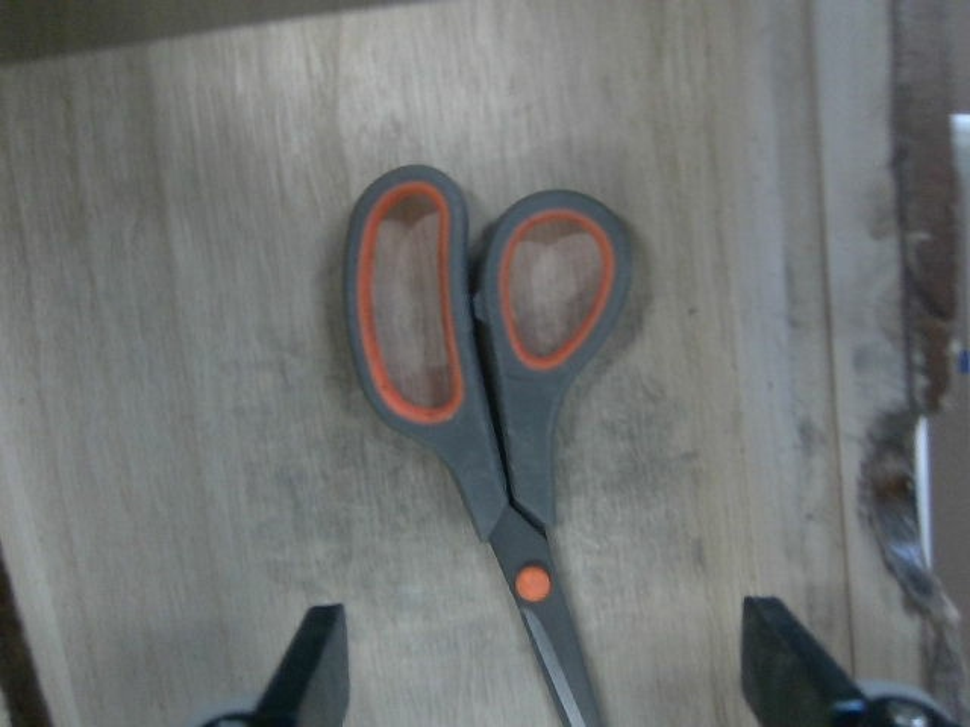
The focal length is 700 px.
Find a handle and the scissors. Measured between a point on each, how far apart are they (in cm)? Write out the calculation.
Handle: pixel (452, 424), depth ≈ 19.4 cm
Scissors: pixel (490, 424), depth ≈ 19.7 cm
Difference in the image plane ≈ 1.0 cm
Depth difference = 19.7 - 19.4 = 0.3 cm
Distance = sqrt(difference in the image plane^2 + depth difference^2) = sqrt(1.0^2 + 0.3^2) = 1.0 cm
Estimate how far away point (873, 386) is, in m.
0.15
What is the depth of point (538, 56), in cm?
18.9
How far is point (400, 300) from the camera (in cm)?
19.7
